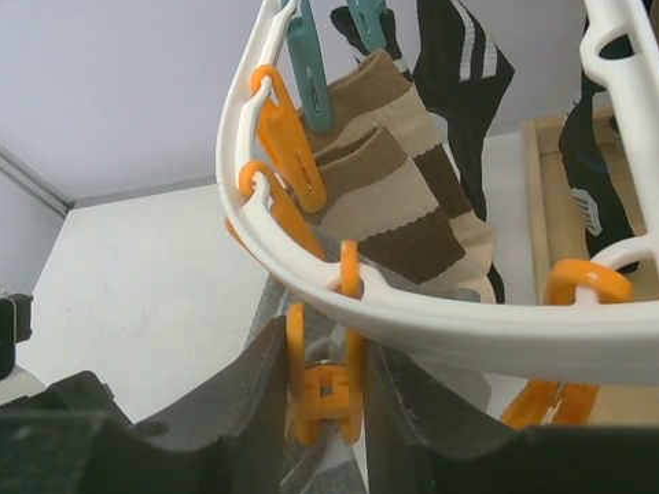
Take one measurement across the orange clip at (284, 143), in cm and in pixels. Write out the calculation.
Real size ~ 6.0 cm
Opposite edges: (256, 70), (312, 212)
Size in the image = sqrt((312 - 256)**2 + (212 - 70)**2) = 153 px
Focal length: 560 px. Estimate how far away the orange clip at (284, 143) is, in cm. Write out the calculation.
Depth = focal length * real size / size in the image = 560 * 6.0 / 153 = 22.0 cm
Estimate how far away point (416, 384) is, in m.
0.10
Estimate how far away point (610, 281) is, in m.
0.12
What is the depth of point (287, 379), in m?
0.14
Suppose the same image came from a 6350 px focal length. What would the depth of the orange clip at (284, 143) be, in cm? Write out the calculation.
Depth = focal length * real size / size in the image = 6350 * 6.0 / 153 = 249.0 cm
